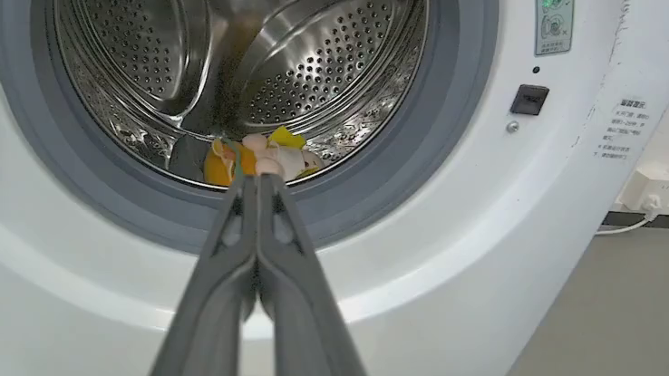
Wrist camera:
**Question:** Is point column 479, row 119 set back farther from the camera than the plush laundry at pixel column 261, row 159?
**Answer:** Nope.

